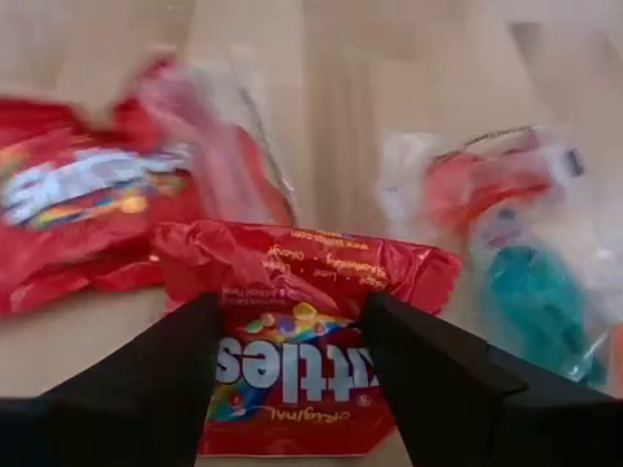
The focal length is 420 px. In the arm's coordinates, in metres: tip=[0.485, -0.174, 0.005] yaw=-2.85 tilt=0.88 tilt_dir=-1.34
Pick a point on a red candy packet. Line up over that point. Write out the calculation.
Red candy packet: pixel (74, 186)
Where the gripper would land: (301, 312)
Offset right in the image ≈ -0.065 m
Offset up in the image ≈ 0.035 m
Image right, in the arm's axes = (cos(yaw), sin(yaw)) = (cos(-2.85), sin(-2.85)) = (-0.958, -0.287)
Image up, in the arm's axes = (-sin(yaw), cos(yaw)) = (0.287, -0.958)
Move = offset right · image right + offset up · image up = -0.065 · (-0.958, -0.287) + 0.035 · (0.287, -0.958) = (0.072, -0.015) m
Goal = tip + move = (0.485, -0.174) + (0.072, -0.015) = (0.557, -0.189) m
Distance to move = √(0.072² + (-0.015)²) = 0.074 m
Lined up before moving (within 0.02 m)? 0.074 ≥ 0.02, so no
